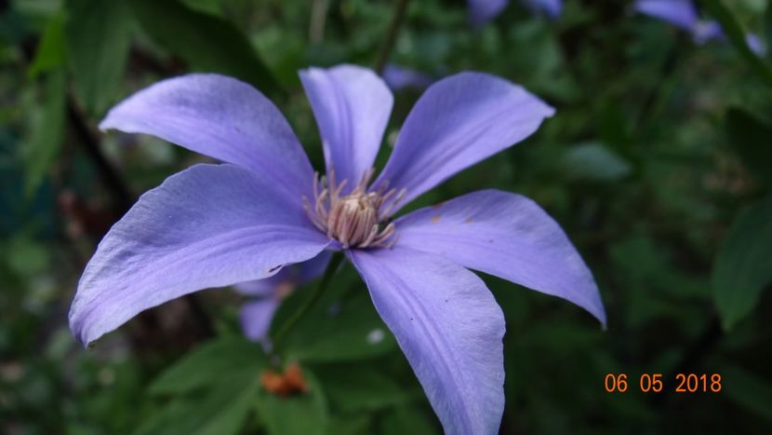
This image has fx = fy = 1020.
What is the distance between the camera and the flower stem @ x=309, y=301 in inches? The photo places the flower stem @ x=309, y=301 at a depth of 10.1 inches.
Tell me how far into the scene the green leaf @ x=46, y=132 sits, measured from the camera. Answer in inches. The photo places the green leaf @ x=46, y=132 at a depth of 12.3 inches.
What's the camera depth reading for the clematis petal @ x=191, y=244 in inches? The depth of the clematis petal @ x=191, y=244 is 8.7 inches.
